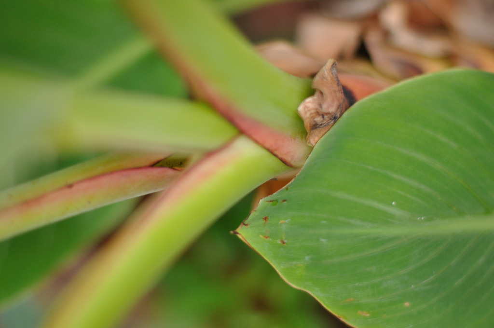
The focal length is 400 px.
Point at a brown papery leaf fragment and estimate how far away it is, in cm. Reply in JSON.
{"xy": [323, 103], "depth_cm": 18.8}
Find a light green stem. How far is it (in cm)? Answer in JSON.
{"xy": [142, 122], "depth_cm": 16.9}
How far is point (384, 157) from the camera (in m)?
0.18
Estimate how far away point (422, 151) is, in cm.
18.2
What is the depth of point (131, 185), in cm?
20.1
